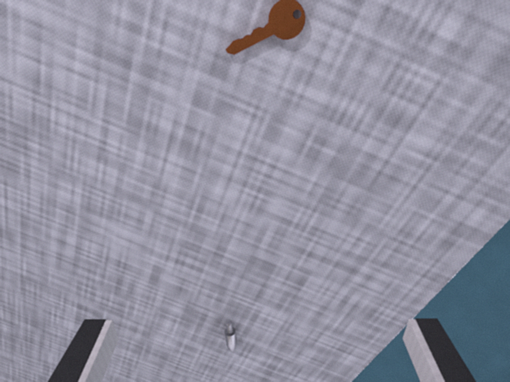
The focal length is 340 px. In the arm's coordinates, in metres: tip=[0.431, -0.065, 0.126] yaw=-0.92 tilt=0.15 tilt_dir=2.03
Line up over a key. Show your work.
Key: pixel (275, 26)
Where the gripper would land: (284, 184)
Error right in the image ≈ -0.008 m
Error up in the image ≈ 0.090 m
Image right, in the arm's axes = (cos(yaw), sin(yaw)) = (cos(-0.92), sin(-0.92)) = (0.606, -0.796)
Image up, in the arm's axes = (-sin(yaw), cos(yaw)) = (0.796, 0.606)
Move = error right · image right + error up · image up = -0.008 · (0.606, -0.796) + 0.090 · (0.796, 0.606) = (0.067, 0.061) m
New position = tip + move = (0.431, -0.065) + (0.067, 0.061) = (0.498, -0.004) m
Length of the move = √(0.067² + 0.061²) = 0.091 m
Lined up before moving (within 0.02 m)? 0.091 ≥ 0.02, so no
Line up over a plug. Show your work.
Plug: pixel (230, 336)
Where the gripper would land: (284, 184)
Error right in the image ≈ -0.039 m
Error up in the image ≈ -0.140 m
Image right, in the arm's axes = (cos(yaw), sin(yaw)) = (cos(-0.92), sin(-0.92)) = (0.606, -0.796)
Image up, in the arm's axes = (-sin(yaw), cos(yaw)) = (0.796, 0.606)
Move = error right · image right + error up · image up = -0.039 · (0.606, -0.796) + (-0.140) · (0.796, 0.606) = (-0.135, -0.054) m
New position = tip + move = (0.431, -0.065) + (-0.135, -0.054) = (0.296, -0.119) m
Length of the move = √((-0.135)² + (-0.054)²) = 0.145 m
Lined up before moving (within 0.02 m)? 0.145 ≥ 0.02, so no
